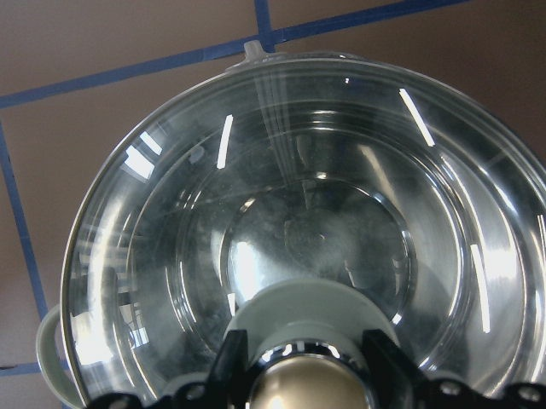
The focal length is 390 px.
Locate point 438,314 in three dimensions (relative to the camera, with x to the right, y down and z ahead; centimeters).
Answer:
(10.6, 7.5, 26.1)

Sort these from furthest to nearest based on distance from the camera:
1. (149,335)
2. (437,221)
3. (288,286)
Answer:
(437,221)
(149,335)
(288,286)

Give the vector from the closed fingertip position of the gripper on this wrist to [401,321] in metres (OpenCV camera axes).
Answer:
(0.074, 0.023, 0.113)

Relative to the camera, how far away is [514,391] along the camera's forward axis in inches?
4.04

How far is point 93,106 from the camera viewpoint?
322mm

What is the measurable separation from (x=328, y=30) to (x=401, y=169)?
123mm

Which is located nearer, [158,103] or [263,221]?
[263,221]

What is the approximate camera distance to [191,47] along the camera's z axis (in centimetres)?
30.6

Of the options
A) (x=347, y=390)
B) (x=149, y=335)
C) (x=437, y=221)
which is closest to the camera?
(x=347, y=390)

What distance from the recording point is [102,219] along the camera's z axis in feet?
0.634

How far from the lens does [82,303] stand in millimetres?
196

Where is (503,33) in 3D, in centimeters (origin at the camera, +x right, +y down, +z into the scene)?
(15.8, -11.8, 27.5)

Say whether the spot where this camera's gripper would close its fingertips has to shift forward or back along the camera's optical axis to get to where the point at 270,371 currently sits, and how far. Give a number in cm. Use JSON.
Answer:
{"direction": "back", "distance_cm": 3.5}

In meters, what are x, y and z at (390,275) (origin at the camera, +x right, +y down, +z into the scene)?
(0.077, 0.051, 0.272)

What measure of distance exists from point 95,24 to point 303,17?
0.545 ft

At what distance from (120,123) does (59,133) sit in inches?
2.21

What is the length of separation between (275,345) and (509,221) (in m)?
0.135

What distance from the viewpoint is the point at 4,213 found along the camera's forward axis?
345 mm

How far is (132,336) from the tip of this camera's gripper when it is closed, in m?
0.109

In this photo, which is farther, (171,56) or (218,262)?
(171,56)

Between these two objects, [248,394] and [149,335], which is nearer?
[248,394]

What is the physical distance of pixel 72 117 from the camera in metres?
0.326

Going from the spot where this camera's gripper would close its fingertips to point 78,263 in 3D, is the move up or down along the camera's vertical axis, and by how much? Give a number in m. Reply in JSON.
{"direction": "up", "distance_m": 0.030}

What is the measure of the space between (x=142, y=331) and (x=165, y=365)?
2.6 centimetres

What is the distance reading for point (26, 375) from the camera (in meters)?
0.363

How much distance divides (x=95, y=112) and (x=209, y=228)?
5.95 inches

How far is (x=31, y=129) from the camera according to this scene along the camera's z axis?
332mm
